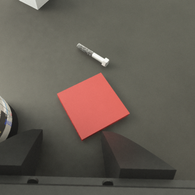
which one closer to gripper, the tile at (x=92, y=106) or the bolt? The tile.
